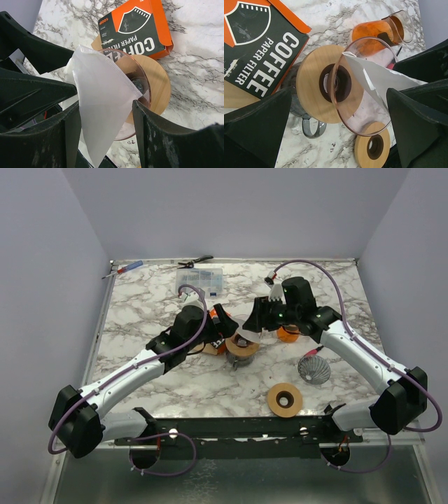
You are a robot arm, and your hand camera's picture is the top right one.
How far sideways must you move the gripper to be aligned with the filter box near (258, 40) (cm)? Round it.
12 cm to the left.
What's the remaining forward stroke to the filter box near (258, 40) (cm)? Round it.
~10 cm.
